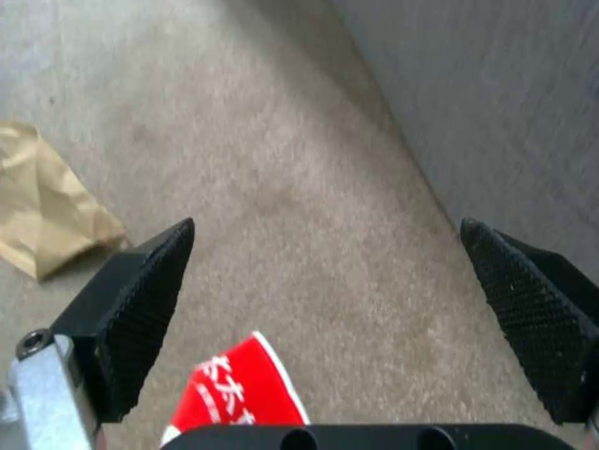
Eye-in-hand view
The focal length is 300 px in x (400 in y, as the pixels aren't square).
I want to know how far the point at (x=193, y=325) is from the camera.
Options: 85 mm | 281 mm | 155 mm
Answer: 281 mm
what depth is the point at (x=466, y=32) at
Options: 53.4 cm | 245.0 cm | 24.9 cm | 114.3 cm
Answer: 24.9 cm
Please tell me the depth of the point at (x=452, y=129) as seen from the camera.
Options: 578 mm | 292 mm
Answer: 292 mm
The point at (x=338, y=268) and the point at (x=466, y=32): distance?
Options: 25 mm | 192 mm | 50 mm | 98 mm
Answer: 192 mm
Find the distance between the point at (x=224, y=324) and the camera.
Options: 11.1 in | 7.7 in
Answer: 11.1 in
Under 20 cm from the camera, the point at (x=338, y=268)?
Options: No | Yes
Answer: No
